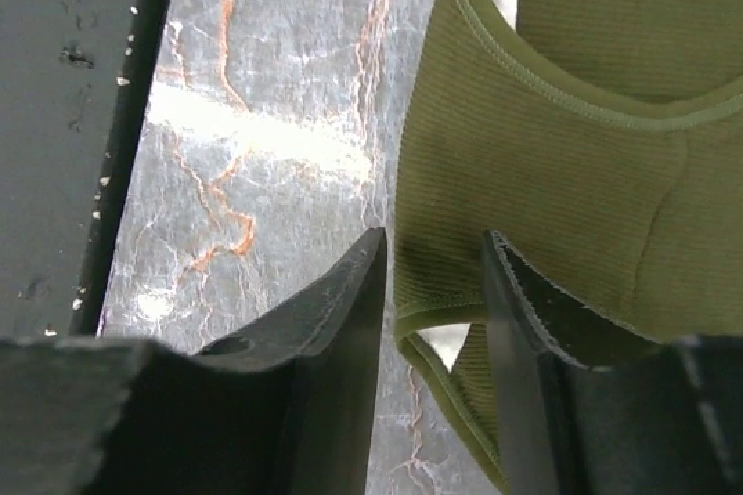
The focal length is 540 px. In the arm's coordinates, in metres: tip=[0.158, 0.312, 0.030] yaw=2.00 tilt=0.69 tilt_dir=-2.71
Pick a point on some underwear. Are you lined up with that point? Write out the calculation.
Underwear: pixel (664, 114)
Going straight down, the gripper lands at: (433, 233)
Gap right in the picture ≈ 0.065 m
Gap up in the picture ≈ 0.035 m
Picture right, in the arm's axes = (cos(yaw), sin(yaw)) = (cos(2.00), sin(2.00)) = (-0.416, 0.909)
Picture up, in the arm's axes = (-sin(yaw), cos(yaw)) = (-0.909, -0.416)
Move = gap right × picture right + gap up × picture up = 0.065 × (-0.416, 0.909) + 0.035 × (-0.909, -0.416) = (-0.059, 0.045) m
Goal = tip + move = (0.158, 0.312) + (-0.059, 0.045) = (0.099, 0.357) m
Distance to move = √((-0.059)² + 0.045²) = 0.074 m
Lined up (within 0.02 m)? 0.074 ≥ 0.02, so no
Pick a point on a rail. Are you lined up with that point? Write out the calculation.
Rail: pixel (68, 43)
Going straight down, the gripper lands at: (433, 233)
Gap right in the picture ≈ -0.109 m
Gap up in the picture ≈ 0.057 m
Picture right, in the arm's axes = (cos(yaw), sin(yaw)) = (cos(2.00), sin(2.00)) = (-0.416, 0.909)
Picture up, in the arm's axes = (-sin(yaw), cos(yaw)) = (-0.909, -0.416)
Move = gap right × picture right + gap up × picture up = -0.109 × (-0.416, 0.909) + 0.057 × (-0.909, -0.416) = (-0.006, -0.123) m
Goal = tip + move = (0.158, 0.312) + (-0.006, -0.123) = (0.152, 0.189) m
Distance to move = √((-0.006)² + (-0.123)²) = 0.123 m
Lined up (within 0.02 m)? 0.123 ≥ 0.02, so no
